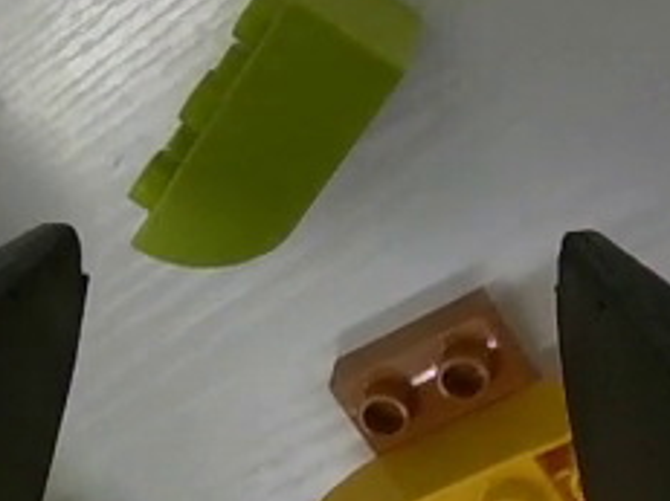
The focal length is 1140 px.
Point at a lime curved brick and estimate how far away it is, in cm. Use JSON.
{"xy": [323, 44], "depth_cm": 16.0}
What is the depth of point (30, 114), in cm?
20.1
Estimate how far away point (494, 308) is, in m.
0.20
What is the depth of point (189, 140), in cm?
17.7
